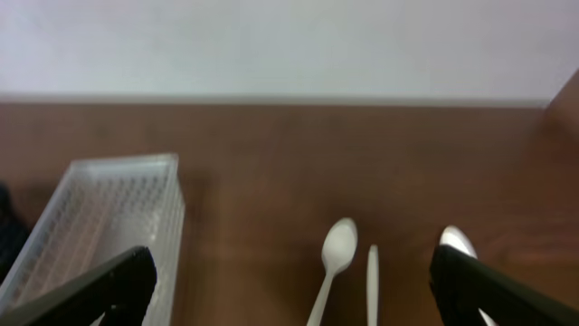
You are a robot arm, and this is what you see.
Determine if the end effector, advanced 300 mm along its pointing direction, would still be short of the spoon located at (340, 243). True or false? false
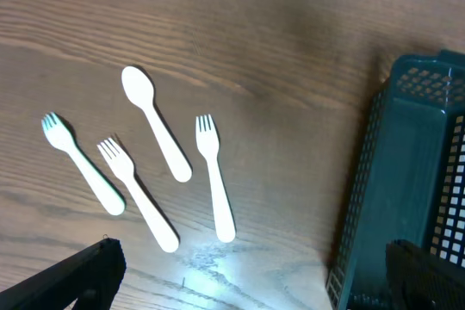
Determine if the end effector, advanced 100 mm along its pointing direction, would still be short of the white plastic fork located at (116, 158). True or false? true
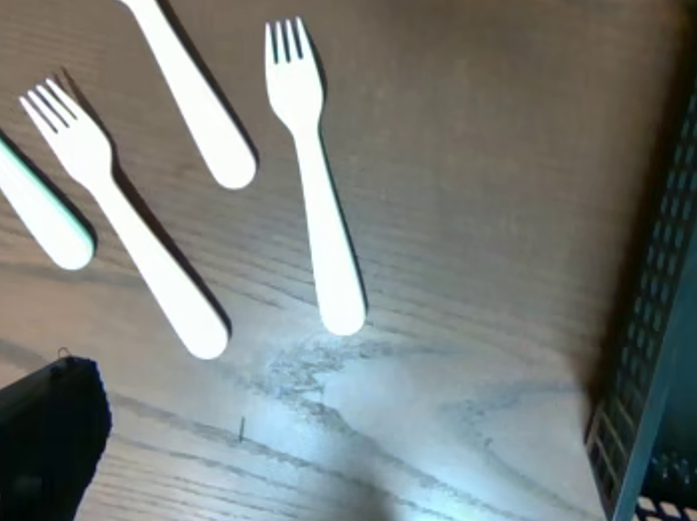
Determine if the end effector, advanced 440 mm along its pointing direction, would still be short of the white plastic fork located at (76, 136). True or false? false
